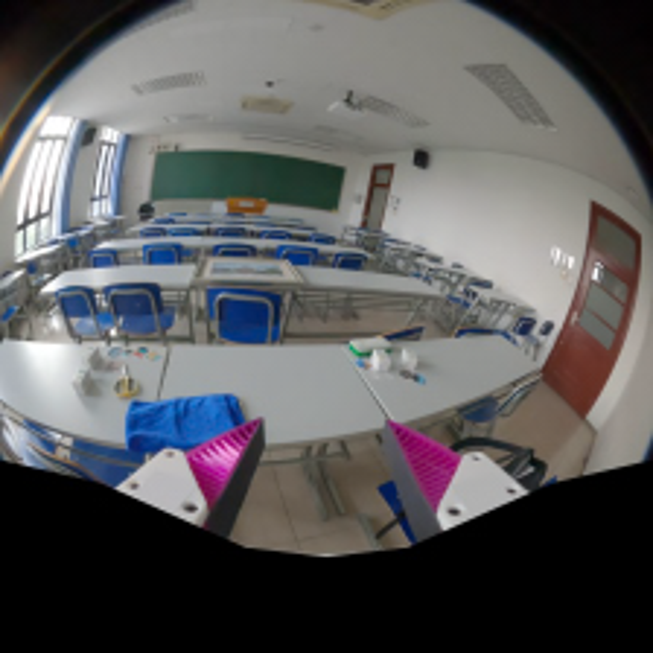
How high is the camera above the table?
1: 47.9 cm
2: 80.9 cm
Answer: 1
